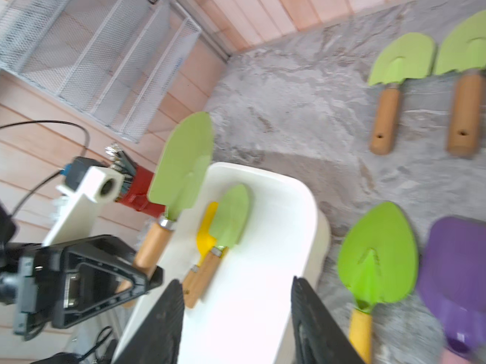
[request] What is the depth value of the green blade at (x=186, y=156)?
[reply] 24.2 centimetres
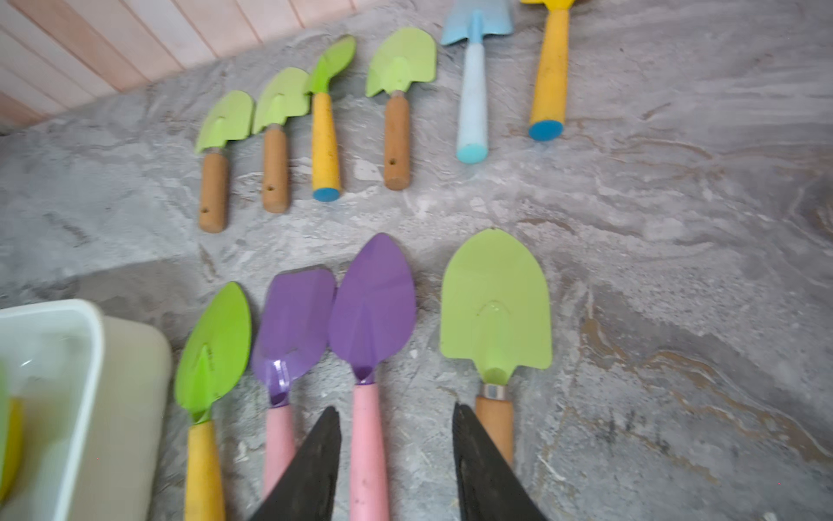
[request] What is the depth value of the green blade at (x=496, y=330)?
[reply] 19.5 centimetres
